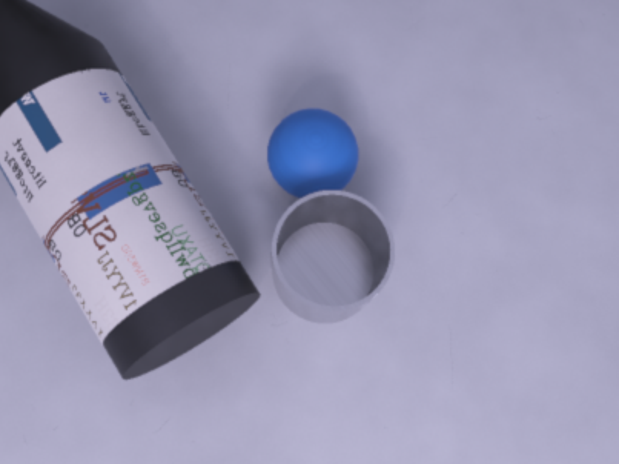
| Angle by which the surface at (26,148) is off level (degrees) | 33 degrees |
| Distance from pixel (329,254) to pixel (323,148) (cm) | 5 centimetres |
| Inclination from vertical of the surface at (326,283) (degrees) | 90 degrees |
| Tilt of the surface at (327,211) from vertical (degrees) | 2 degrees |
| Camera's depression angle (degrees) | 75 degrees |
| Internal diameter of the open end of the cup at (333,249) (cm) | 4 centimetres |
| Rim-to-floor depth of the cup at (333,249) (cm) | 4 centimetres |
